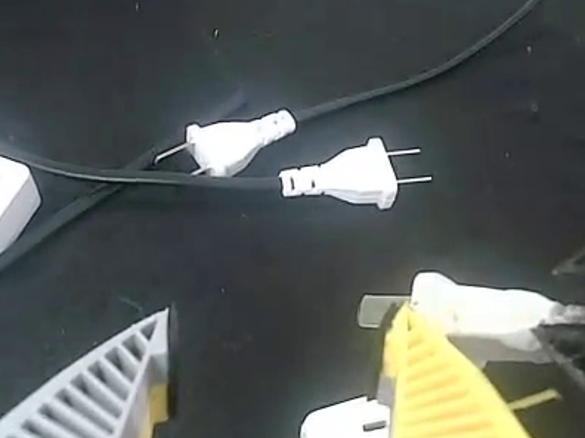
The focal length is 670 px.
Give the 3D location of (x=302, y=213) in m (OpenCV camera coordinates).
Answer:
(0.003, -0.002, 0.234)

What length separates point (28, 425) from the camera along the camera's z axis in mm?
91

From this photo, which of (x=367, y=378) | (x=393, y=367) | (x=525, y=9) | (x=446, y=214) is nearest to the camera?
(x=393, y=367)

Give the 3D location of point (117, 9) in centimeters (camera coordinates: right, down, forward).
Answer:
(-7.4, -8.9, 28.3)

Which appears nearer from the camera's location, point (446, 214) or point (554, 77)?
point (446, 214)

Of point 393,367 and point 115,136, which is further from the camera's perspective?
point 115,136

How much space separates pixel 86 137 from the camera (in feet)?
0.798

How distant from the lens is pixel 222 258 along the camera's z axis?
220 mm

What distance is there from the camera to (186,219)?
228mm

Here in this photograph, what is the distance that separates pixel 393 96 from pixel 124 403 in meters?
0.198

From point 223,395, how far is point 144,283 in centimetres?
4.5

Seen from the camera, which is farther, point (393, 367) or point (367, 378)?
point (367, 378)

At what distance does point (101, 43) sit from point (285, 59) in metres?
0.076

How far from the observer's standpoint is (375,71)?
0.276 m

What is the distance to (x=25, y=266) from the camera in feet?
0.693

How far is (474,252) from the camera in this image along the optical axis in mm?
232

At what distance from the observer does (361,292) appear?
0.219 meters

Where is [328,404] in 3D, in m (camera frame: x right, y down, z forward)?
(0.010, 0.054, 0.197)

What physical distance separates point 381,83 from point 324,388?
0.130 metres

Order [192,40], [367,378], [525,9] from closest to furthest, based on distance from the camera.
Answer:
[367,378], [192,40], [525,9]

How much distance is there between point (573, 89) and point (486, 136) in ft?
0.153

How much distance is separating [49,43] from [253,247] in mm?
126

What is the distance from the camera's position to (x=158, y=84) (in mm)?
261
